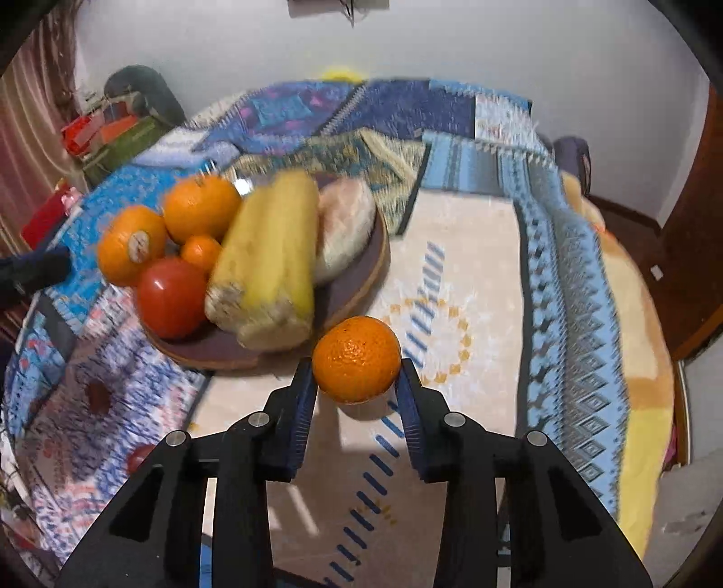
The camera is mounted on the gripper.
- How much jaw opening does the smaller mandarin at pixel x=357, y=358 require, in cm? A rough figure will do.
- Best guess: 3 cm.
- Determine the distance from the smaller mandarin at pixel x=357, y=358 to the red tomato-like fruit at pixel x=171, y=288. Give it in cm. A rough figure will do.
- Roughly 11 cm.
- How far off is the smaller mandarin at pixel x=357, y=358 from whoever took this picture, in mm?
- 96 mm from the camera.
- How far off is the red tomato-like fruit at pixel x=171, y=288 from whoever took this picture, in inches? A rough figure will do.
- The camera is 5 in from the red tomato-like fruit at pixel x=171, y=288.
